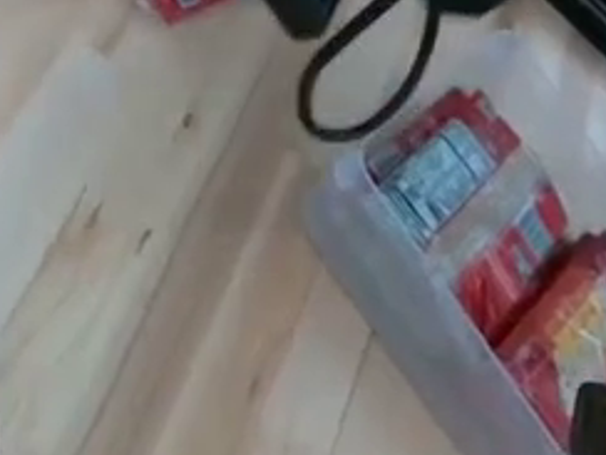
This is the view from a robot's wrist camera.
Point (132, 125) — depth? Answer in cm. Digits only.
42.8

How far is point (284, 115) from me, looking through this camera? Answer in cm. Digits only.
50.1

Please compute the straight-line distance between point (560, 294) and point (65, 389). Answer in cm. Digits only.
29.3

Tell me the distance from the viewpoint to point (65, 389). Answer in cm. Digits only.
33.9

